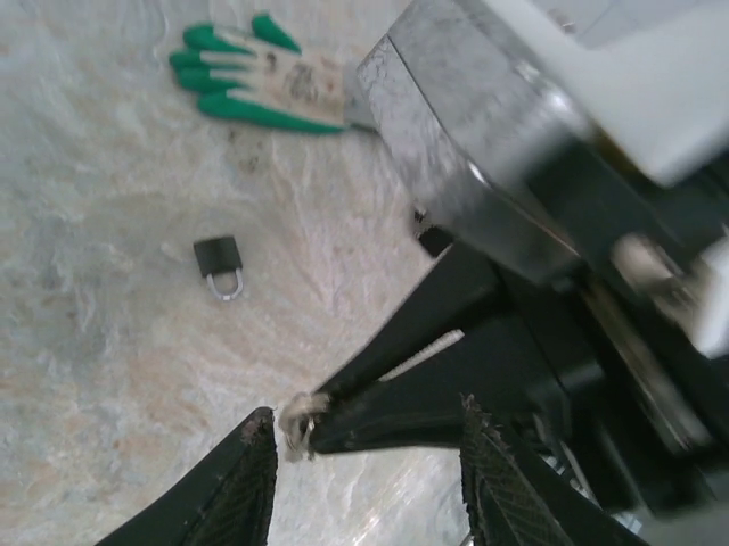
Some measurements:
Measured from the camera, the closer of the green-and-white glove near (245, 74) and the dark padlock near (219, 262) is the dark padlock.
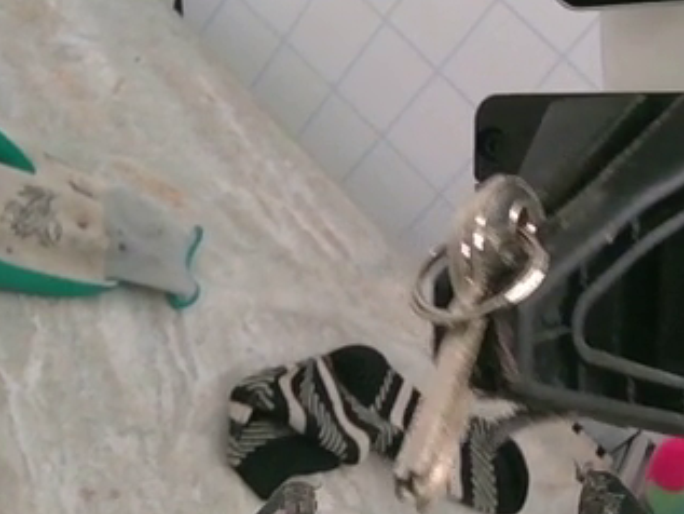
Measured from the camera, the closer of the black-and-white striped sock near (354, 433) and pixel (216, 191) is the black-and-white striped sock near (354, 433).
